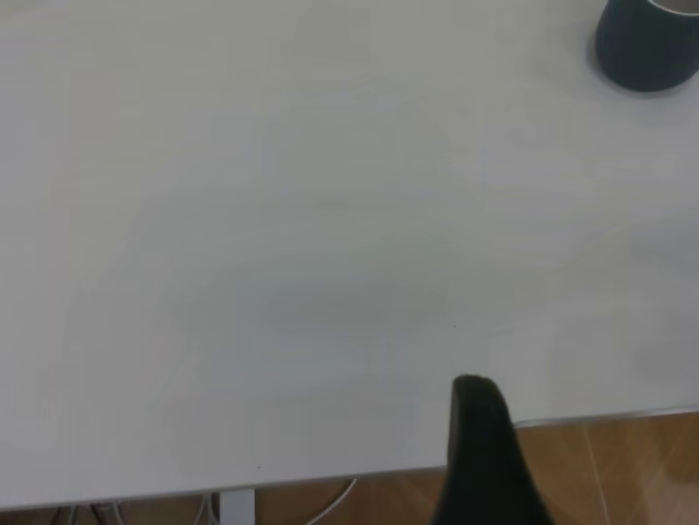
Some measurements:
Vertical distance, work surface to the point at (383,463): 0.000m.
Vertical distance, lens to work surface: 0.464m.
